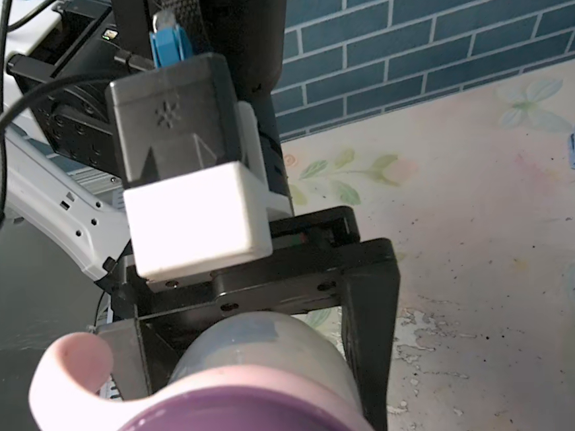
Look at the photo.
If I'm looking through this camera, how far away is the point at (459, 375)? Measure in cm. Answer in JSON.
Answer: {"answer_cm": 47.1}
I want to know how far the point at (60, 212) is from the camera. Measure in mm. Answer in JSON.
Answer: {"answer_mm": 388}
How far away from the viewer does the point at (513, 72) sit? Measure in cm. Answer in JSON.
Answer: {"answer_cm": 79.4}
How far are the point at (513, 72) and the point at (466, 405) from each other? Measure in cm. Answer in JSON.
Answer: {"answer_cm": 53.3}
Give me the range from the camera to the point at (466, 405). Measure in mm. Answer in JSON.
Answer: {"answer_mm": 452}
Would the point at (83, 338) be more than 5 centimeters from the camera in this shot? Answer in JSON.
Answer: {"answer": true}
